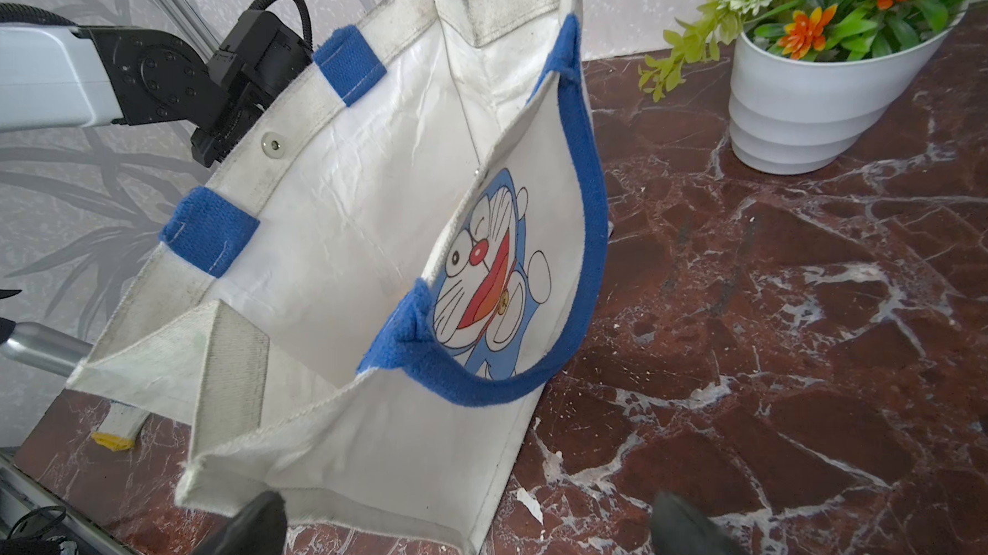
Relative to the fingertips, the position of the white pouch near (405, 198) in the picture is higher.
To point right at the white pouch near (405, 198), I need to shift 5.5 cm left and 1.3 cm up.
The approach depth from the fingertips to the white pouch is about 26.8 cm.
